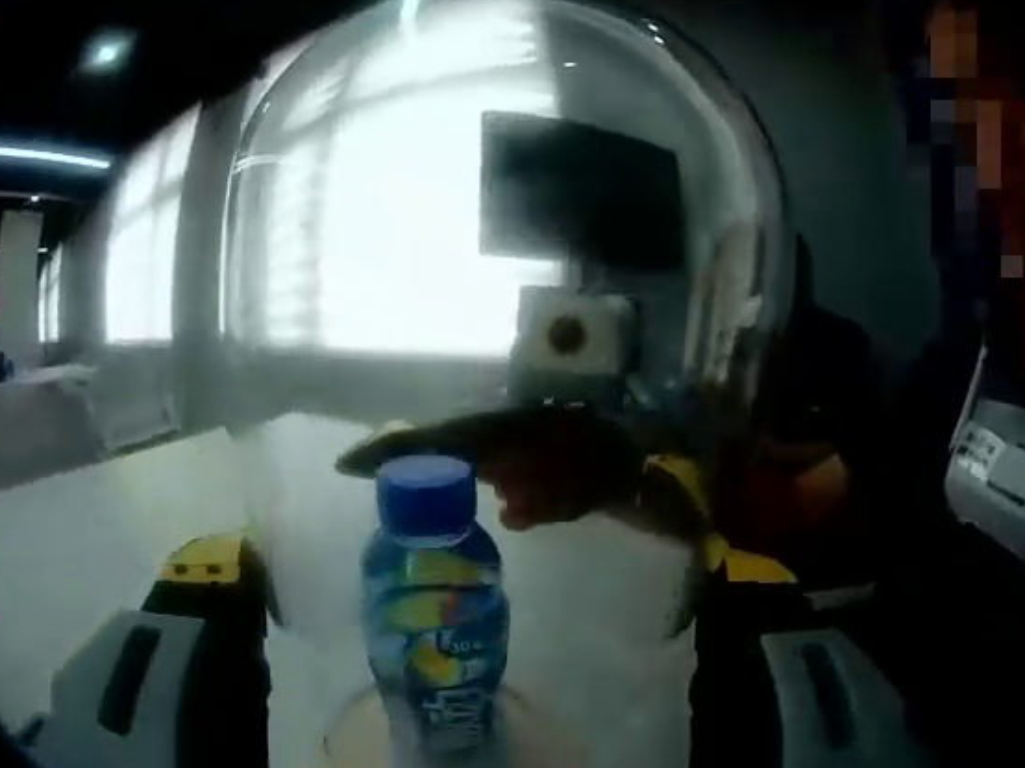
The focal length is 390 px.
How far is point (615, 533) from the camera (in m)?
0.492
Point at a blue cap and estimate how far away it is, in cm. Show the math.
Position in the image: (426, 491)
Endpoints: (378, 495), (474, 495)
Size in the image = 474 - 378 = 96 px
Physical size: about 3.5 cm
Distance from the camera = focal length * physical size / size in the image = 390 * 3.5 / 96 = 14.2 cm
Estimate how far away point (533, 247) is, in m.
0.875
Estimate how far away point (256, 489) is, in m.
0.582
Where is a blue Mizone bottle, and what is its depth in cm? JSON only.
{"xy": [433, 600], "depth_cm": 12.6}
